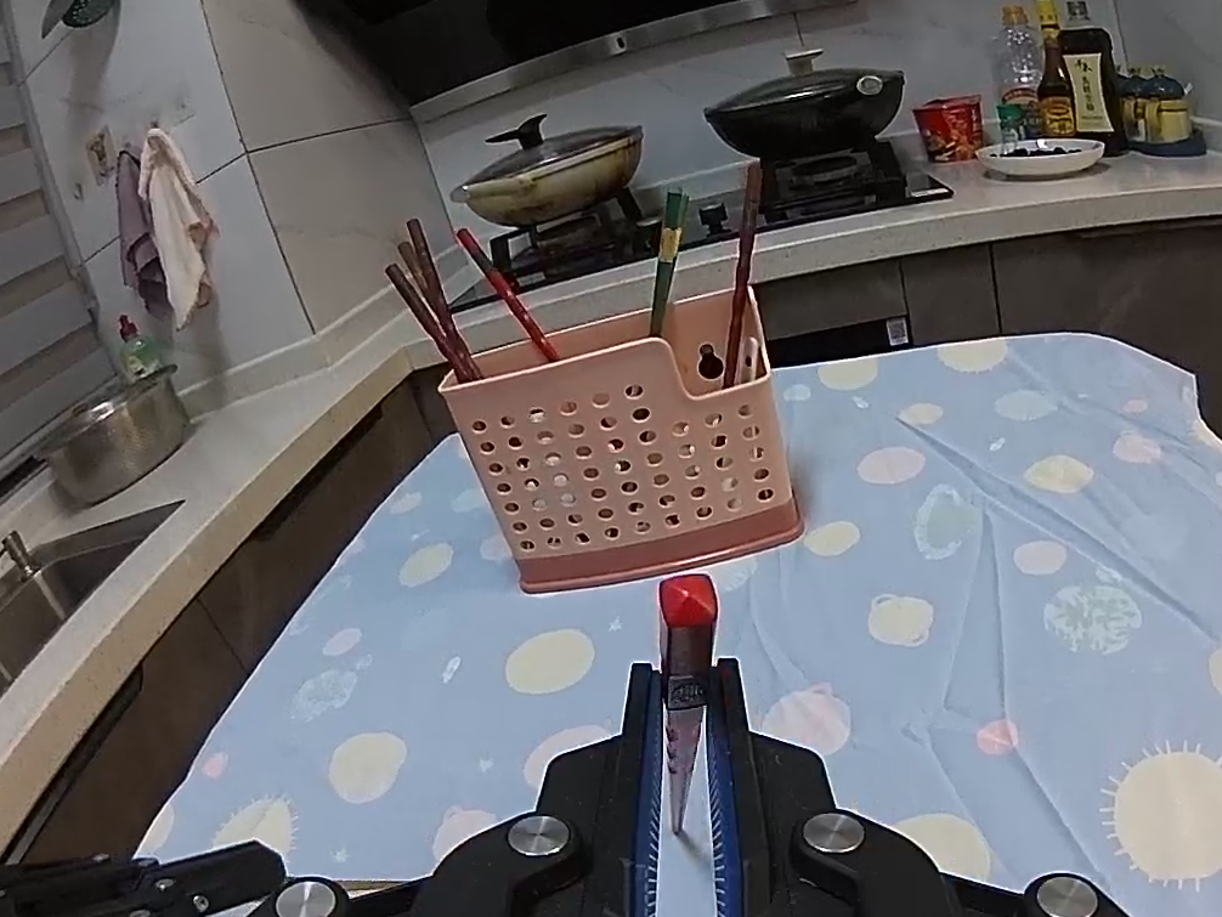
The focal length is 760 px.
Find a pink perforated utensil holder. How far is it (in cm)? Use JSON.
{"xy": [618, 462], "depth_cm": 43.1}
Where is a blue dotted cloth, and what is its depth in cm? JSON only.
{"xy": [1044, 632], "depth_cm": 33.3}
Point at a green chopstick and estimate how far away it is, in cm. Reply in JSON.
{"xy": [666, 254], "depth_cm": 40.6}
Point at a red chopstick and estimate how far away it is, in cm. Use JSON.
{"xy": [503, 287], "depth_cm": 44.2}
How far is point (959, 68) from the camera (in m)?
1.20
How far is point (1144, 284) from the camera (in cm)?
83.3
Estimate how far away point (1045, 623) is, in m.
0.34
